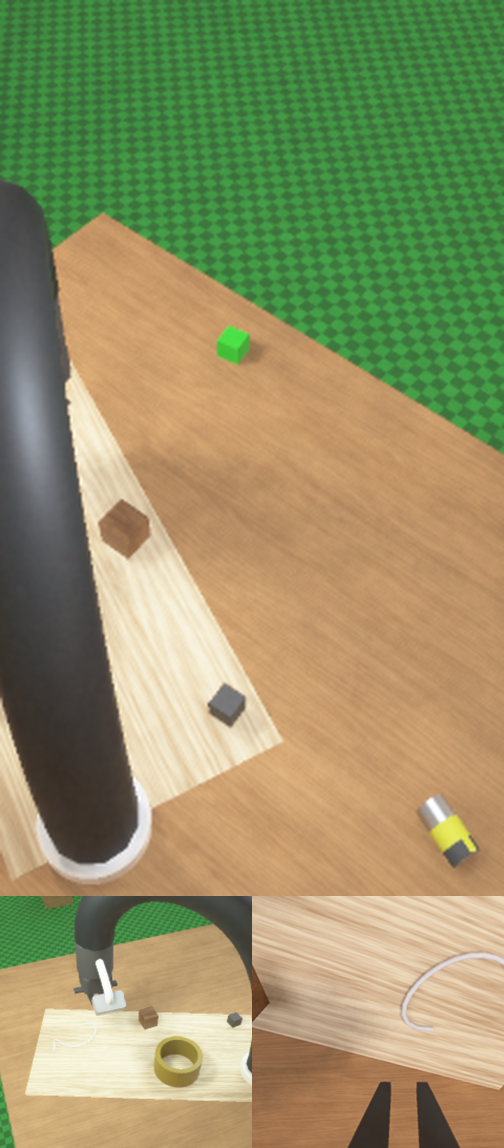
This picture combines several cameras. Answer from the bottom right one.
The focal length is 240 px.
Relative to the camera, point column 490, row 1064 sits at a depth of 210 mm.
The distance separating point column 307, row 1027 and point column 465, row 1021 is roughly 129 mm.
Of point column 307, row 1027 and point column 322, row 900, the one nearer the lens is point column 322, row 900.
Point column 426, row 915 has a depth from the camera of 144 mm.
From the camera's viewpoint, the closer of point column 465, row 1021 and point column 498, row 1092 is point column 465, row 1021.
The depth of point column 481, row 931 is 146 mm.
The actual distance between point column 322, row 900 and point column 498, row 1092 is close to 229 mm.
